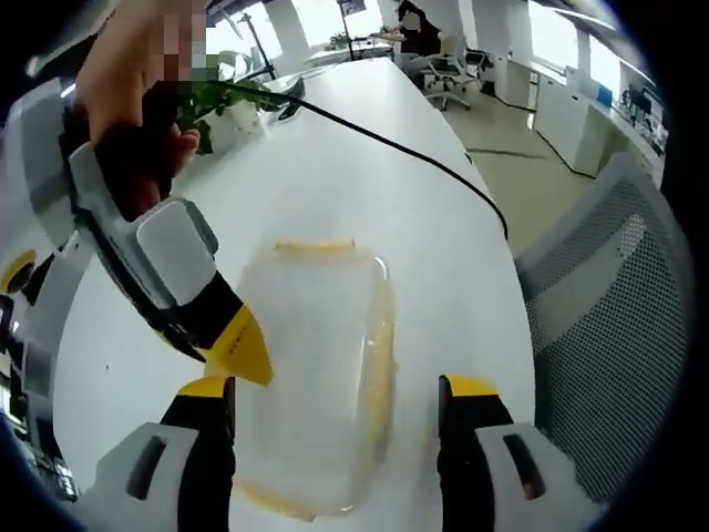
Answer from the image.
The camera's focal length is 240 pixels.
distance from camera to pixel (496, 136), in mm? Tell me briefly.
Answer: Pixel (496, 136) sits about 1747 millimetres away.
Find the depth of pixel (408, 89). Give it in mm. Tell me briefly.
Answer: 578 millimetres.
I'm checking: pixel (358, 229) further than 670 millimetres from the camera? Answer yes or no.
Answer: No
